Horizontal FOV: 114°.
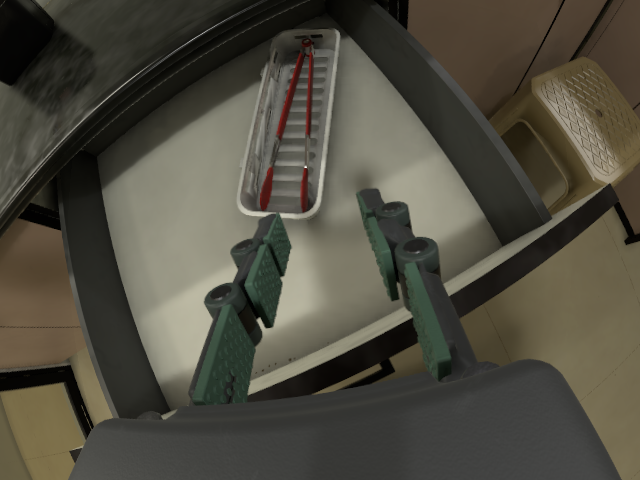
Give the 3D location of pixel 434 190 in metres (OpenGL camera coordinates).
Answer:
(0.141, 0.061, -0.376)

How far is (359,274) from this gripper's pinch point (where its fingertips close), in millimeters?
212

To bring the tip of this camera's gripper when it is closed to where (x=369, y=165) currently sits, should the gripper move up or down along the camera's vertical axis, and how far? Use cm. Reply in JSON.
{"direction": "up", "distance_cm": 9.2}

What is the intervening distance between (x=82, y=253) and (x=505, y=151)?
0.565 m

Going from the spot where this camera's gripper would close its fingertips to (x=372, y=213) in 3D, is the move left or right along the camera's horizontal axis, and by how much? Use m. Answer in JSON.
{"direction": "right", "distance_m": 0.024}

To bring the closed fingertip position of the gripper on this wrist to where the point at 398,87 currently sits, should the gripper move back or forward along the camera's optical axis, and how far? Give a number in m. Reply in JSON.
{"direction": "forward", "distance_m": 0.233}

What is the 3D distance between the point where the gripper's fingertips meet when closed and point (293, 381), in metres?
0.114

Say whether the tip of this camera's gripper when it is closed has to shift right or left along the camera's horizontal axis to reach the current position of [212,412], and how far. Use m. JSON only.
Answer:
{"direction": "left", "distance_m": 0.023}

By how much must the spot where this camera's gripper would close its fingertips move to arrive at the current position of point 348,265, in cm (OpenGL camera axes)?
(3.2, -3.2, -20.7)

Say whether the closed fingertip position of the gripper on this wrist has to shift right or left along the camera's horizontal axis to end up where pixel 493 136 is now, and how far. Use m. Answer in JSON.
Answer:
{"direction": "right", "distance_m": 0.180}

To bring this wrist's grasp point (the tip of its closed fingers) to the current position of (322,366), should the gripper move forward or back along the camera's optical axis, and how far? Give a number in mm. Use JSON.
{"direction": "forward", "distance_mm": 43}

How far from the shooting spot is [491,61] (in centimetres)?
57.0

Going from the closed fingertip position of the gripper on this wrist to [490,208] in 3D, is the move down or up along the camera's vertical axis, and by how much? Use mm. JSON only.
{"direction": "up", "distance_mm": 36}

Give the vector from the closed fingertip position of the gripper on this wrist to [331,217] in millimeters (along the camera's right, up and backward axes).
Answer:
(13, 25, -222)

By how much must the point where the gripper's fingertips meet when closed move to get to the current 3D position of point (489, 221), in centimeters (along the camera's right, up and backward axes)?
(20.5, 2.0, -18.4)

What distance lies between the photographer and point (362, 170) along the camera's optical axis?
0.396 m

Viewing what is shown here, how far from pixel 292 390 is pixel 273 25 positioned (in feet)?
1.704

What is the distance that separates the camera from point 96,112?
26.7 cm

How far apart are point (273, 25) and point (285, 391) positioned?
0.520 metres

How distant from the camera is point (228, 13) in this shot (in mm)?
254
